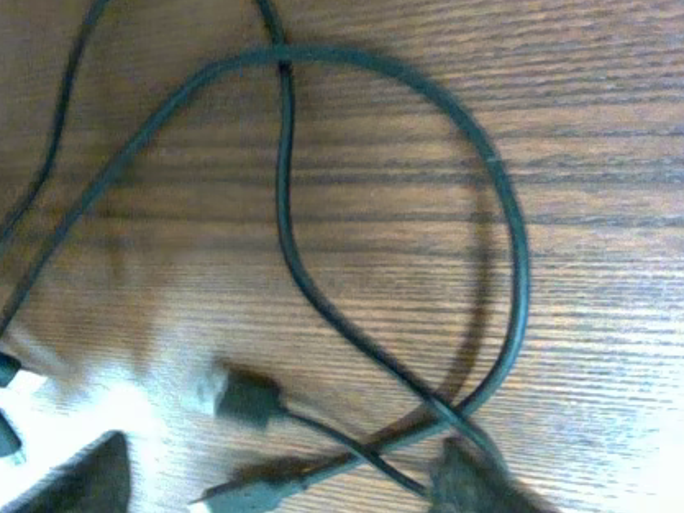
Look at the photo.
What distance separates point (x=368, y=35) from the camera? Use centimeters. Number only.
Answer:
14.0
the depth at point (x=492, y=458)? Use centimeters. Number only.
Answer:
15.1
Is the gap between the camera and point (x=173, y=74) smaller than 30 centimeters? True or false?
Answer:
true
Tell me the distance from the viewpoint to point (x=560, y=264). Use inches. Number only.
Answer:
5.4
